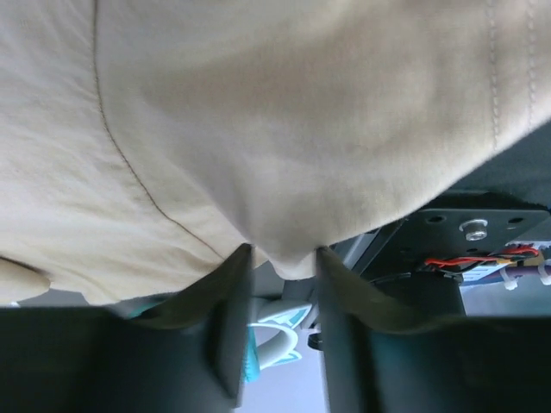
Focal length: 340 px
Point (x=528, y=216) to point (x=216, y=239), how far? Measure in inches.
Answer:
6.4 inches.
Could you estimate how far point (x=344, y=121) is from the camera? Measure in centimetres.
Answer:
9.2 centimetres.
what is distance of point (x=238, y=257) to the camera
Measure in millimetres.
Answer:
123 millimetres.
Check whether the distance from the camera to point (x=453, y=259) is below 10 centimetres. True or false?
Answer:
False.
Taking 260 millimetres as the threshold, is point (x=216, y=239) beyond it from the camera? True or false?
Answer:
False.
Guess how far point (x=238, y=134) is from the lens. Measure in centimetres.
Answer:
10.6 centimetres.
